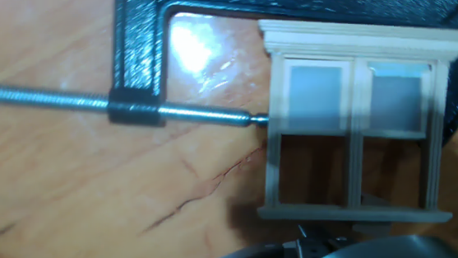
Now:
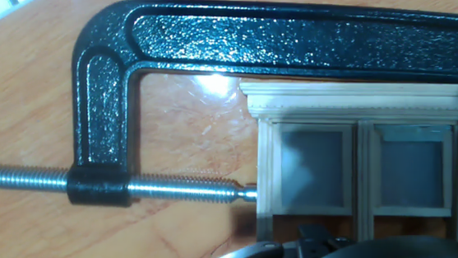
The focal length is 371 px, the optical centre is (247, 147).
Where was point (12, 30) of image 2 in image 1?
out of view
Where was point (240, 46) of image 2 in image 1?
out of view
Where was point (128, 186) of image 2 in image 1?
[159, 109]
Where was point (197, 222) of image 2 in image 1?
[215, 145]
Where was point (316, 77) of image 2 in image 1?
[324, 20]
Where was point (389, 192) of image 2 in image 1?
[377, 119]
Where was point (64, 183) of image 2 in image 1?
[104, 103]
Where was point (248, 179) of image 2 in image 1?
[260, 109]
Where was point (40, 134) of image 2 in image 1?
[80, 63]
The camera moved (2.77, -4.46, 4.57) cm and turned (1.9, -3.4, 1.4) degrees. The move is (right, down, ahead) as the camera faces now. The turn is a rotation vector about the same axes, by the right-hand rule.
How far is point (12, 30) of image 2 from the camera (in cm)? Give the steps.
In image 1: out of view, so can't triangulate
Depth by eye: about 25.0 cm
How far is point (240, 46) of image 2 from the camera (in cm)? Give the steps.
In image 1: out of view, so can't triangulate
Depth by eye: about 24.0 cm
